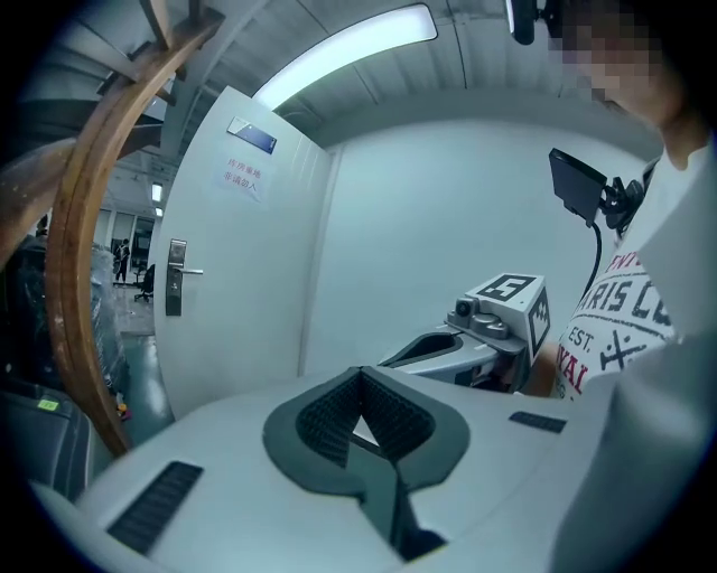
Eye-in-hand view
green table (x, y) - Not in the image.
